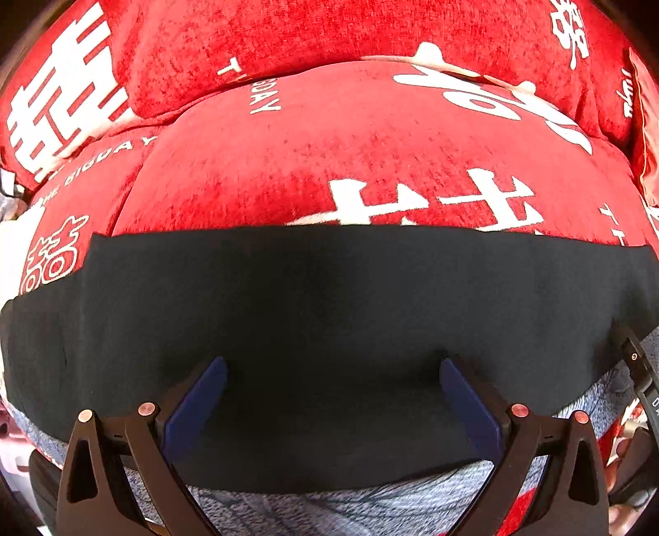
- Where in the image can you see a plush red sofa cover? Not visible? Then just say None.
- (288, 165)
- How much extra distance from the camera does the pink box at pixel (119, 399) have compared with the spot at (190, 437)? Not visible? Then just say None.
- None
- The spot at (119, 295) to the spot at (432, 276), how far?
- Best guess: 0.182 metres.
